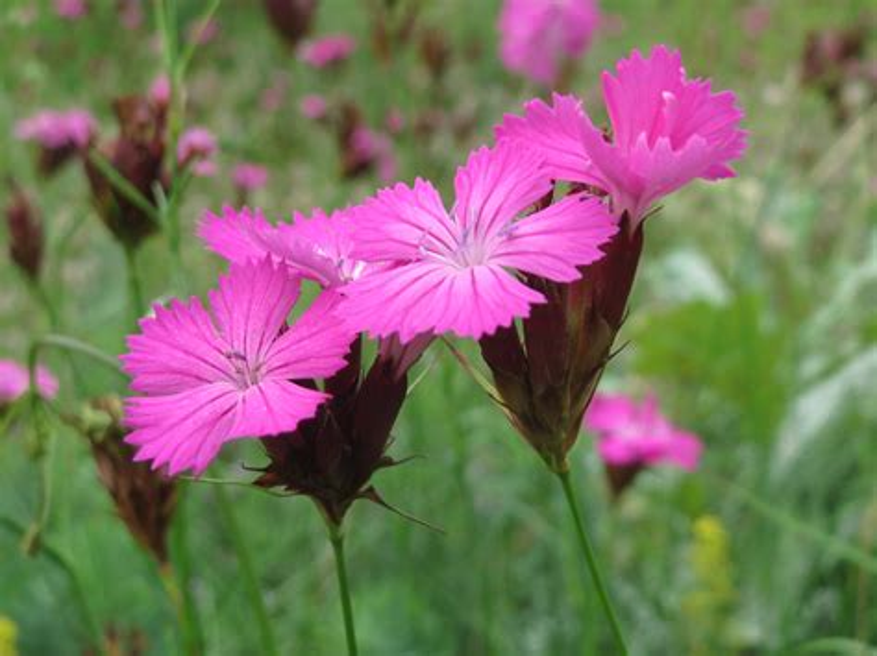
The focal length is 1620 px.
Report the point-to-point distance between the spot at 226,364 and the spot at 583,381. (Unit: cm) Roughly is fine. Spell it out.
three centimetres
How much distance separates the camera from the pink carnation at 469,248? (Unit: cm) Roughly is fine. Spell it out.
fifteen centimetres
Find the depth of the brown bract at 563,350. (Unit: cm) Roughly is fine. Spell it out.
fifteen centimetres
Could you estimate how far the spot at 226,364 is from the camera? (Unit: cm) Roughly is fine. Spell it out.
fifteen centimetres
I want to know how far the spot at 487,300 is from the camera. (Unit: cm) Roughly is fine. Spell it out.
fourteen centimetres
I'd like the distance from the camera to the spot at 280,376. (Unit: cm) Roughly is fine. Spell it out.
fifteen centimetres
